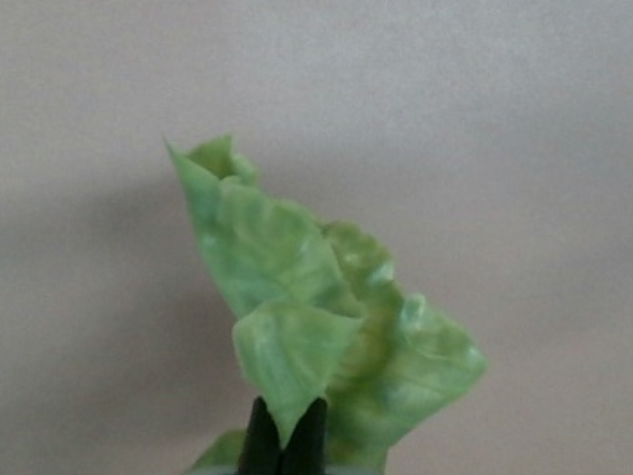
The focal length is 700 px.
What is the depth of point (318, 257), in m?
0.152
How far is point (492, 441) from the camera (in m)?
0.331
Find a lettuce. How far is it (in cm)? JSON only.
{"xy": [329, 328], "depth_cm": 14.2}
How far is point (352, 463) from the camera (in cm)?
15.3
